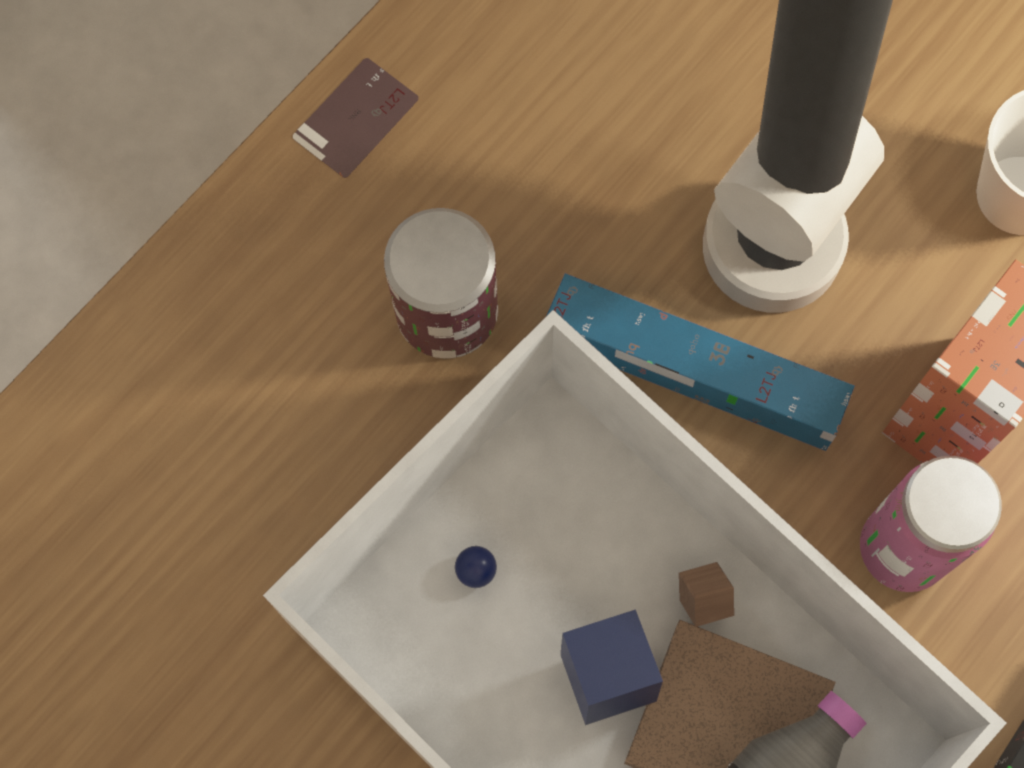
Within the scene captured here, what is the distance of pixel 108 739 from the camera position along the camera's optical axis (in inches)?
45.65

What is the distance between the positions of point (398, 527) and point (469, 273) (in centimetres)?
18.9

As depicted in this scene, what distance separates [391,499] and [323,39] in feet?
3.535

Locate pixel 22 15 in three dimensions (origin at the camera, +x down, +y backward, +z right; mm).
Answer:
(-446, -2077, -592)

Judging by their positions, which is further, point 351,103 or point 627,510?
point 351,103

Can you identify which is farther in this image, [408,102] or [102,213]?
[102,213]

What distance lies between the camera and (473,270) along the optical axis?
1.136 meters

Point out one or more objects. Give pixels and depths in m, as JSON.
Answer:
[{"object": "box", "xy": [971, 383], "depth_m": 1.058}, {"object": "jar", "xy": [930, 523], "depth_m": 1.047}]

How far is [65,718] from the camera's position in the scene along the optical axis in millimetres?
1164

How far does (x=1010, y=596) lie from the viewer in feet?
3.875

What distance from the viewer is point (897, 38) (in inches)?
51.32

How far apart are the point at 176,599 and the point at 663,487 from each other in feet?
1.138

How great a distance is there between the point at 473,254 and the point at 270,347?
188 millimetres

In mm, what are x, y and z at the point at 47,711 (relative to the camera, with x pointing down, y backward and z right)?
(222, -1165, -315)

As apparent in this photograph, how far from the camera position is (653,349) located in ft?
3.901

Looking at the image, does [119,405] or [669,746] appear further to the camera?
[119,405]

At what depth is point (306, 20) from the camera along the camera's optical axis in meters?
2.071

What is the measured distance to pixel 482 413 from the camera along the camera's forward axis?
1.140 metres
